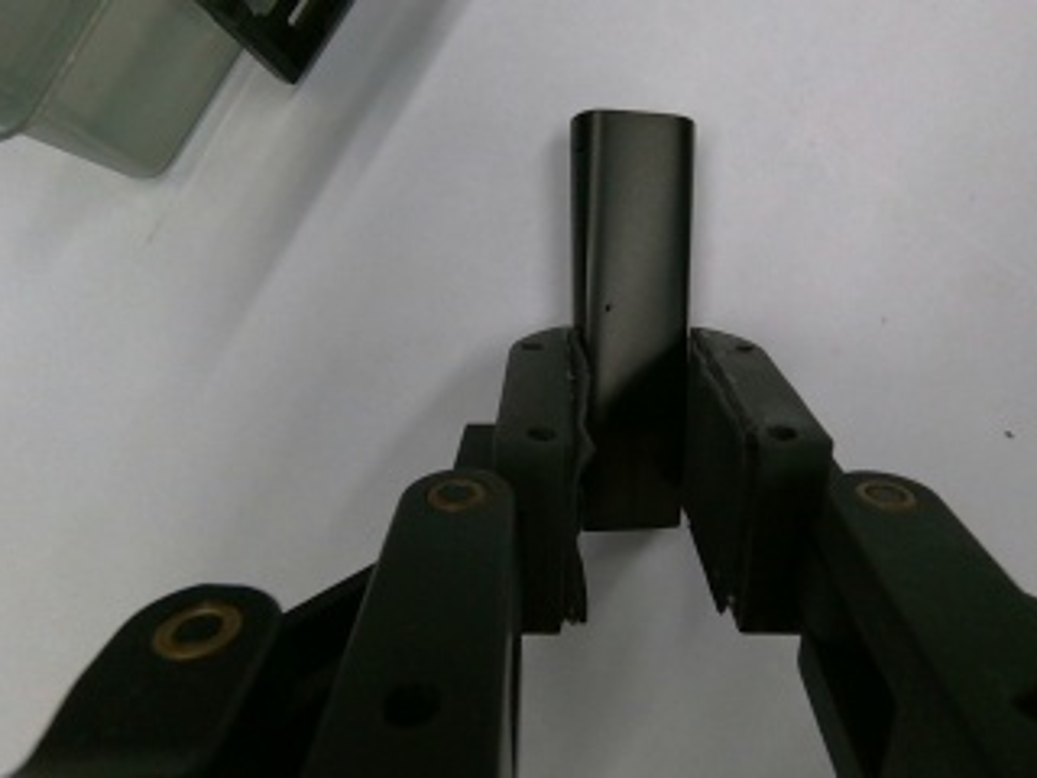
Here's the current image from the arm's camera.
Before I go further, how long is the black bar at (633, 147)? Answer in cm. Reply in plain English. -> Measured along its longest side, the black bar at (633, 147) is about 5.5 cm.
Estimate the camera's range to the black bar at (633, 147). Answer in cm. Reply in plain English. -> The distance from the camera to the black bar at (633, 147) is 9.1 cm.
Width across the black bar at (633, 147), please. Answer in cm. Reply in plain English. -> The black bar at (633, 147) measures 1.5 cm across.
